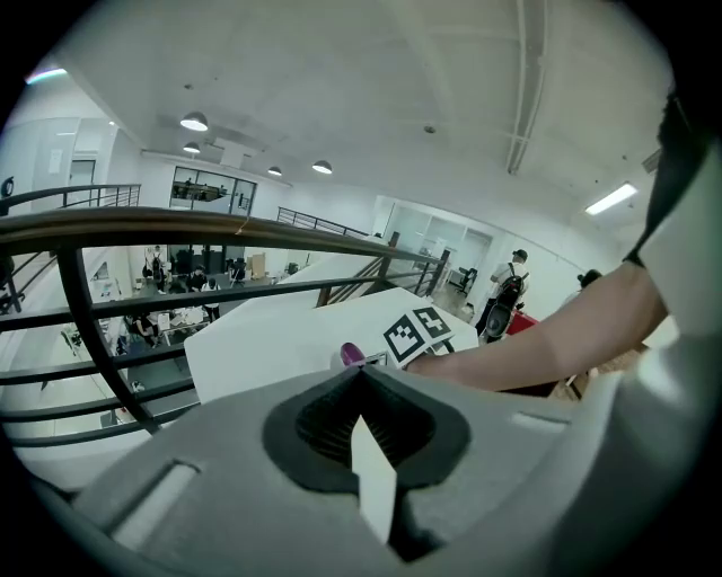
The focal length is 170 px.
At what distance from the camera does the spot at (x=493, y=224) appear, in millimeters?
3109 millimeters
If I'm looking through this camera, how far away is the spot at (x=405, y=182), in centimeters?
391.4 centimeters
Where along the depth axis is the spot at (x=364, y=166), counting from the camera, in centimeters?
425.4 centimeters
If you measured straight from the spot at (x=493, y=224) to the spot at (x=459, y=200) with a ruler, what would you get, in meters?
0.954 meters
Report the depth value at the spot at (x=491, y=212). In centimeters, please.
307.1 centimeters
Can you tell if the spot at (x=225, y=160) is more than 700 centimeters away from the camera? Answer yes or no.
no
